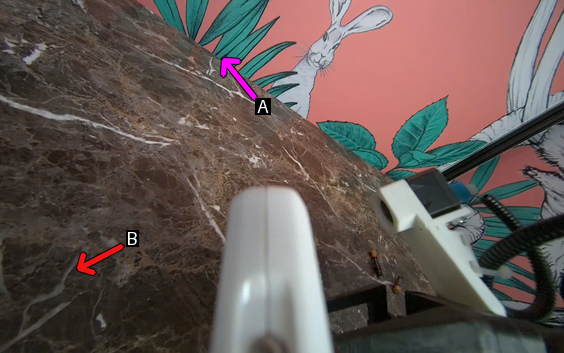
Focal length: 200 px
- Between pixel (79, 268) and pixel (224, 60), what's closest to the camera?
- Pixel (79, 268), I think.
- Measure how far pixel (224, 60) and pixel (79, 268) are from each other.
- Close to 468 millimeters.
